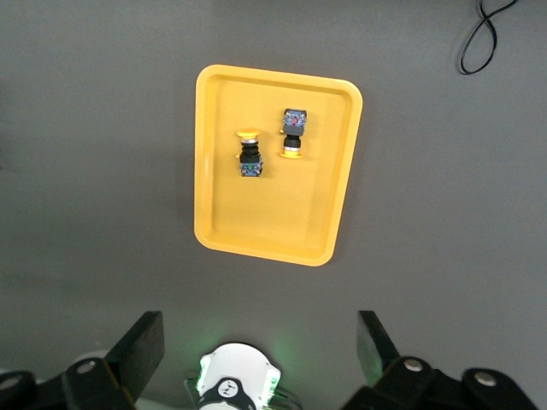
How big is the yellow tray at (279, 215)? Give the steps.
True size ~ 33.1 cm
Opposite edges: (258, 256), (282, 73)
Size in pixels = sqrt((282 - 258)**2 + (256 - 73)**2) = 185 px
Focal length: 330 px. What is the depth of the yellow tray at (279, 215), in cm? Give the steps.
Distance from the camera = focal length * true size / size in pixels = 330 * 33.1 / 185 = 59.0 cm
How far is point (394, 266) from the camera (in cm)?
63.0
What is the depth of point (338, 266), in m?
0.648
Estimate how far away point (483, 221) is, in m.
0.573
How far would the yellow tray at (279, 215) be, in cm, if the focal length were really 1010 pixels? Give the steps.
Distance from the camera = focal length * true size / size in pixels = 1010 * 33.1 / 185 = 180.7 cm
